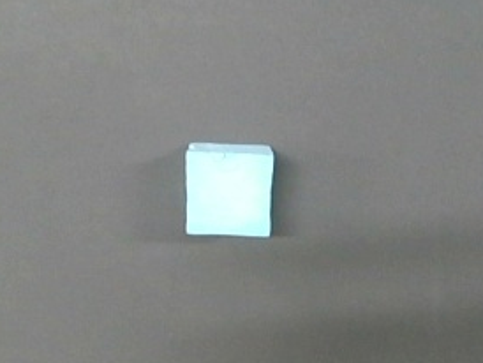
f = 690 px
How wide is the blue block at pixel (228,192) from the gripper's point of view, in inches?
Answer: 2.4 inches or so.
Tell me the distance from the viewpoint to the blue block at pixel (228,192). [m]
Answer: 0.485 metres, roughly.
